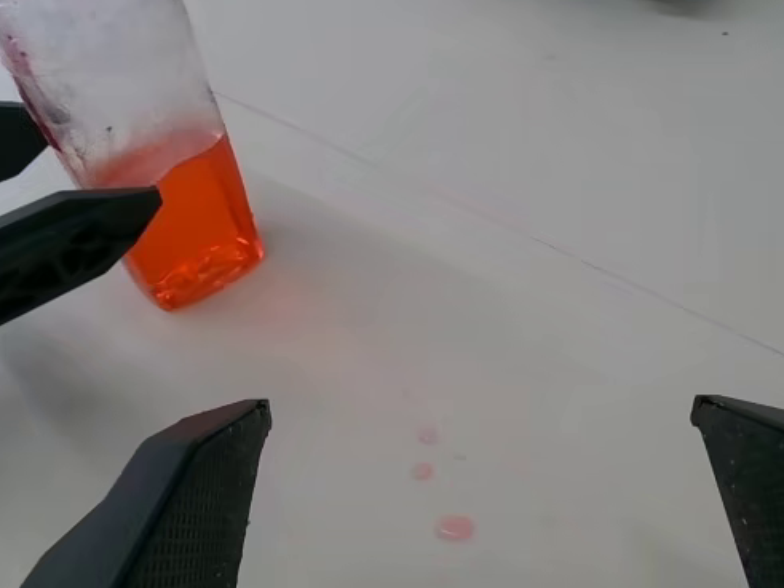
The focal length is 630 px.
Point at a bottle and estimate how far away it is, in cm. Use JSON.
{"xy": [99, 55], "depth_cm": 19.5}
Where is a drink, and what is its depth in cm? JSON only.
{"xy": [198, 246], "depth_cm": 25.6}
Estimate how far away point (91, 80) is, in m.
0.198
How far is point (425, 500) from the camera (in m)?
0.198
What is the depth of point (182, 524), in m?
0.069
